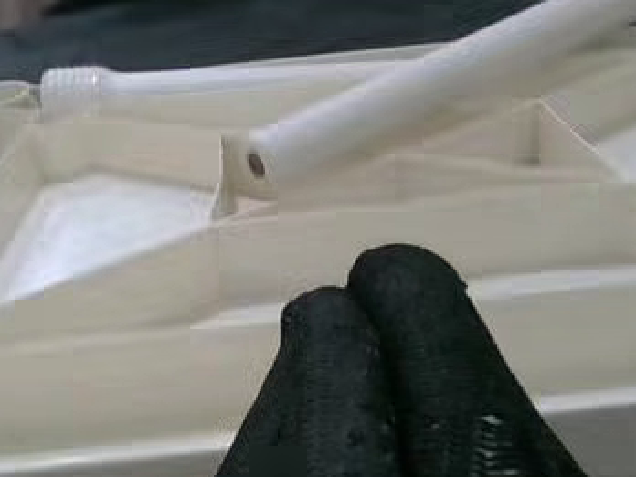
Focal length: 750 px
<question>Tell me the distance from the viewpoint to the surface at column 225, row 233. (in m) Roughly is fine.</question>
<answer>approximately 0.25 metres</answer>
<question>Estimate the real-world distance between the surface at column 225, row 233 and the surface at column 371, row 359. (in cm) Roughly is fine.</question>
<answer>approximately 18 centimetres</answer>
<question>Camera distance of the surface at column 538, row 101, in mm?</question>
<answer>approximately 338 millimetres</answer>
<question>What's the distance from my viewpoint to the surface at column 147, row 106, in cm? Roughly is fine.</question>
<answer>approximately 39 centimetres</answer>
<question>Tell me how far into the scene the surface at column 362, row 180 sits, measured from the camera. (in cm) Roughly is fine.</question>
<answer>approximately 29 centimetres</answer>
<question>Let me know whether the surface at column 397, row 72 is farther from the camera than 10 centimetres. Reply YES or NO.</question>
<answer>YES</answer>
